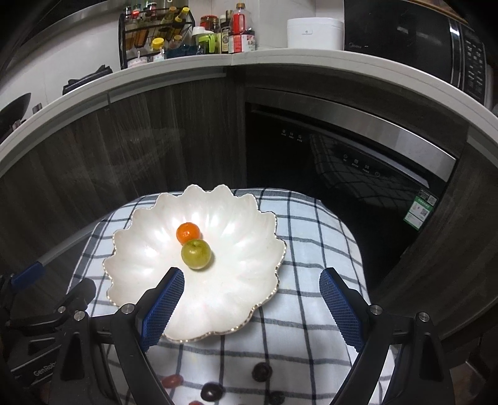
If pixel size alone were used to judge real size, would that method overestimate or underestimate the green fruit at (x=196, y=252) relative to the blueberry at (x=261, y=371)?
Underestimate.

Is the sign of range_to(the blueberry) minus range_to(the green fruit at (x=196, y=252)) negative or positive?
Negative.

